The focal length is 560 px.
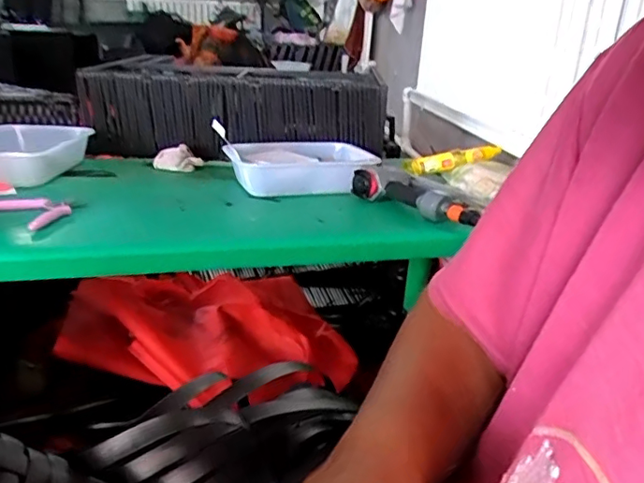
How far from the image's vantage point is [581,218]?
235 millimetres

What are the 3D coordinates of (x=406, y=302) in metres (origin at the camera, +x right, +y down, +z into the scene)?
(0.229, 0.166, 1.508)

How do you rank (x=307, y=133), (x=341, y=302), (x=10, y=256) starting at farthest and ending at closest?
(x=341, y=302) → (x=307, y=133) → (x=10, y=256)

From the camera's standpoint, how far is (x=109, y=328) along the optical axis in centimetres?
115.4

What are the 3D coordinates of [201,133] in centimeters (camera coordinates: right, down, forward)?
(-29.2, -26.3, 135.7)

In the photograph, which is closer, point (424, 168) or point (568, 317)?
point (568, 317)

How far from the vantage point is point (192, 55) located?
97.65 inches

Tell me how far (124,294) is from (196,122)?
0.430 m

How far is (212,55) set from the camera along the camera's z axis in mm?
2585

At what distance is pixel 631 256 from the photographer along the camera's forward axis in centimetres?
19.6

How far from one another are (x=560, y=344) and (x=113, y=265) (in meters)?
0.684

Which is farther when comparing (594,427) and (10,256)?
(10,256)

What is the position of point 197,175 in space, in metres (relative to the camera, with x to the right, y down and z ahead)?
(-0.260, -0.138, 1.168)

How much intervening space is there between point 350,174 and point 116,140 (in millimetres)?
616

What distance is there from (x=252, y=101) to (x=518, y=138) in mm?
651

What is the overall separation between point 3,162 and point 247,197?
0.452 metres

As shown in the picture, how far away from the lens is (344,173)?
111.5cm

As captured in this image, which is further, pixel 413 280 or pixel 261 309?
pixel 413 280

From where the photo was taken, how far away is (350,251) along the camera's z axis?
34.98 inches

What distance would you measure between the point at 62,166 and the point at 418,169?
0.746 m

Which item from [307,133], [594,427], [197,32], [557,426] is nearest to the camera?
[594,427]

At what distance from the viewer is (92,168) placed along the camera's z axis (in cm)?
115.4

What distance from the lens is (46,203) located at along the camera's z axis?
2.973 feet
